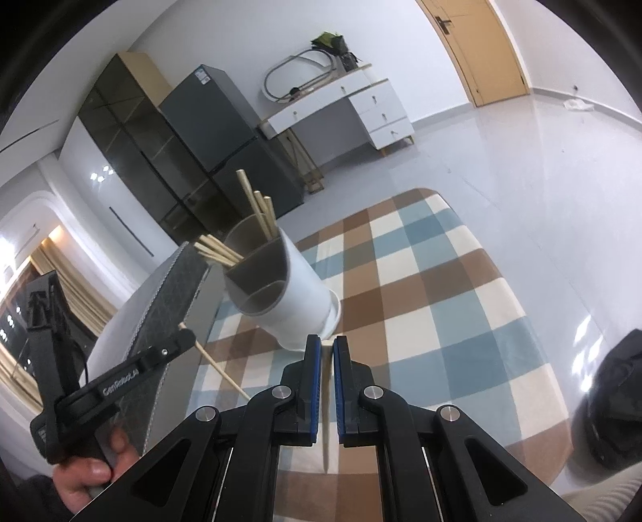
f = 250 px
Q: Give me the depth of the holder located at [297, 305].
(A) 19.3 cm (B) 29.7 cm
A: (B)
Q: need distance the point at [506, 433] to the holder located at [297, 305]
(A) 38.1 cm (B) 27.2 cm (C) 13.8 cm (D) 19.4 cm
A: (B)
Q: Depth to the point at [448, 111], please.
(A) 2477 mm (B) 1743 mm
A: (B)
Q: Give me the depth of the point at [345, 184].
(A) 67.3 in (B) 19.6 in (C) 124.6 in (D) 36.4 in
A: (A)
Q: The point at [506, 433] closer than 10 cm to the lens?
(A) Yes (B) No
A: (B)
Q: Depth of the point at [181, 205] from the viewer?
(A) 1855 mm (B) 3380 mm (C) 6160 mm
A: (A)
